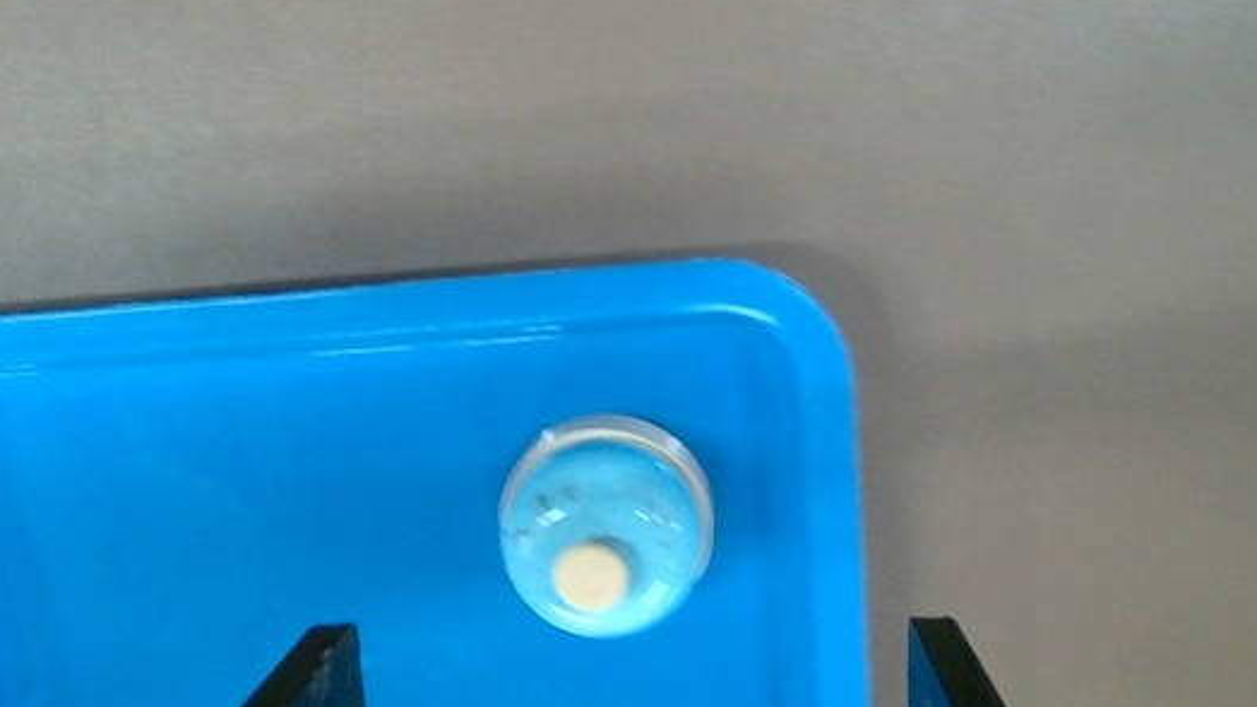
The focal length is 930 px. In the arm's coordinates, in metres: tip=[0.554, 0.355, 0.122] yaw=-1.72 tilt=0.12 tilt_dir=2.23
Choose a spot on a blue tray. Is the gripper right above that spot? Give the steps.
Blue tray: at (169, 486)
Where the gripper would land: (688, 414)
Gap right in the picture: about -0.169 m
Gap up in the picture: about -0.026 m
Picture right, in the arm's axes = (cos(yaw), sin(yaw)) = (cos(-1.72), sin(-1.72)) = (-0.149, -0.989)
Picture up, in the arm's axes = (-sin(yaw), cos(yaw)) = (0.989, -0.149)
Move = gap right * picture right + gap up * picture up = -0.169 * (-0.149, -0.989) + (-0.026) * (0.989, -0.149) = (-0.001, 0.171) m
New position = tip + move = (0.554, 0.355) + (-0.001, 0.171) = (0.553, 0.526) m
Length of the move = sqrt((-0.001)^2 + 0.171^2) = 0.171 m
Lined up (within 0.02 m)? 0.171 >= 0.02, so no
